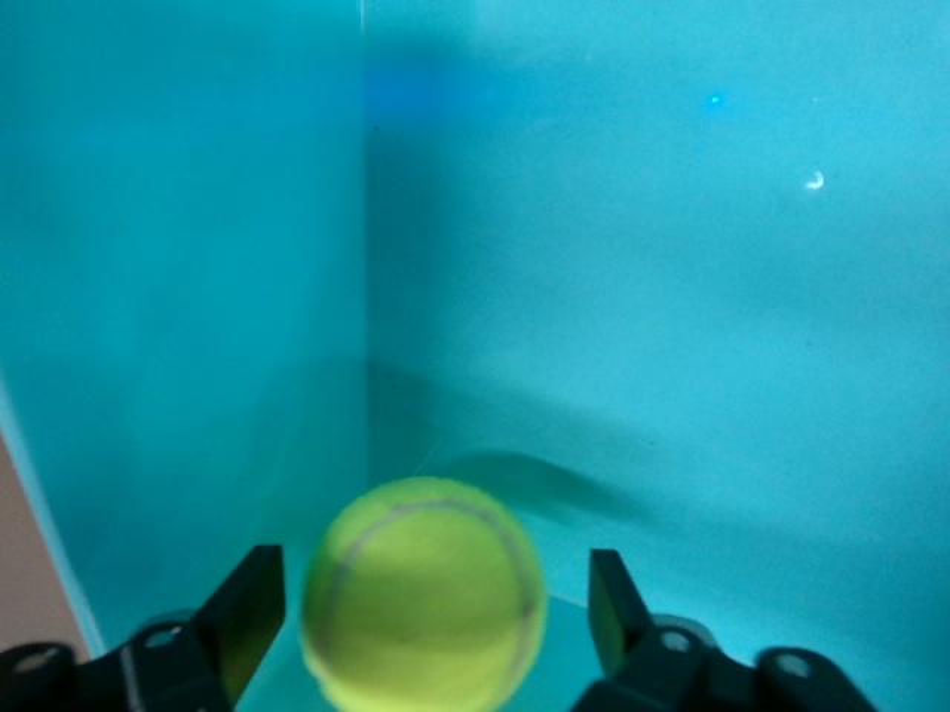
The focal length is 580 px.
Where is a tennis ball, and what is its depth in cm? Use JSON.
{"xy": [426, 600], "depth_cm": 13.8}
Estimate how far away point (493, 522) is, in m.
0.15
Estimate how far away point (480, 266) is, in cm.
15.9
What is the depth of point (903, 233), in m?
0.12
